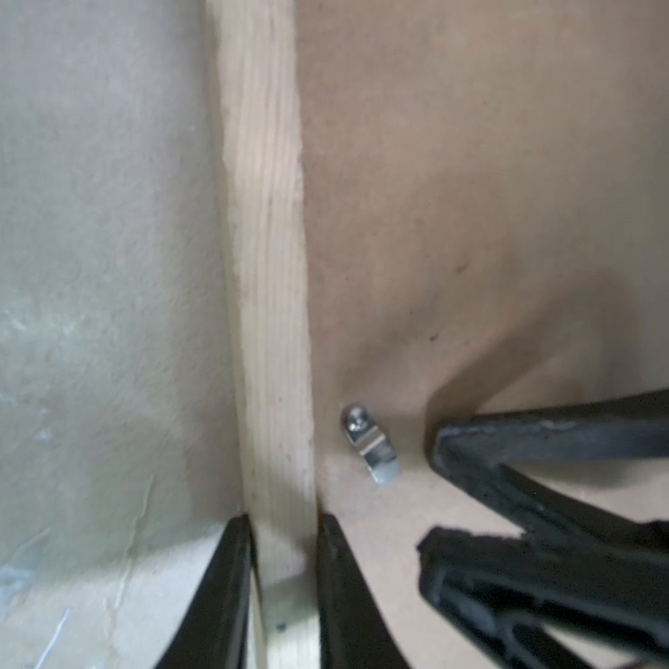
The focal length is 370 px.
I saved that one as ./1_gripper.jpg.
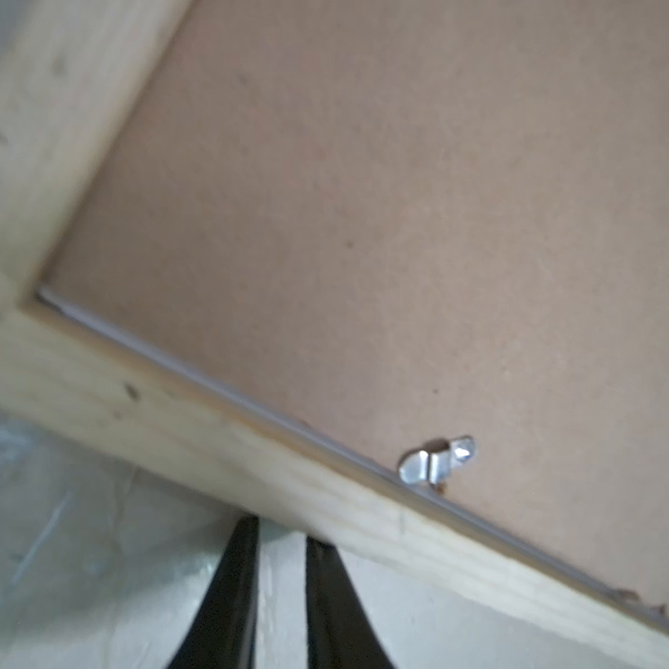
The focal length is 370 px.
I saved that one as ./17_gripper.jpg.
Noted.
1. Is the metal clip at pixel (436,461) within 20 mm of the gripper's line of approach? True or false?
false
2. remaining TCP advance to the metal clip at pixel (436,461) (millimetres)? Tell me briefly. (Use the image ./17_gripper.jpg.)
Something like 12 mm.
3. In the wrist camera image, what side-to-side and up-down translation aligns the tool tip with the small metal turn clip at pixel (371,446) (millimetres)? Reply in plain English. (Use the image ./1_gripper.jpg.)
26 mm right and 12 mm up in the gripper's own frame.
